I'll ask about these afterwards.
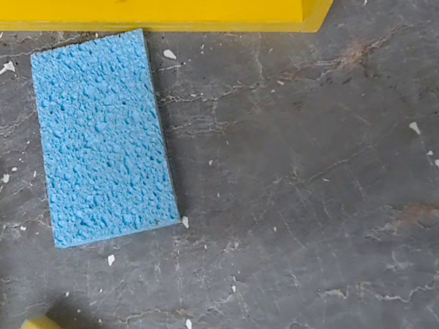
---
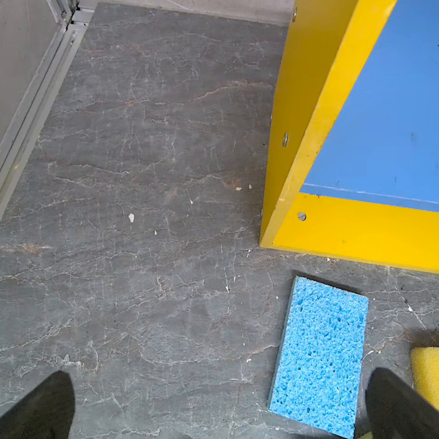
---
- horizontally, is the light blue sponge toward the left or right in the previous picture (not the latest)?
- Left
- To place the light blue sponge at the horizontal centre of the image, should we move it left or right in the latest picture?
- Left
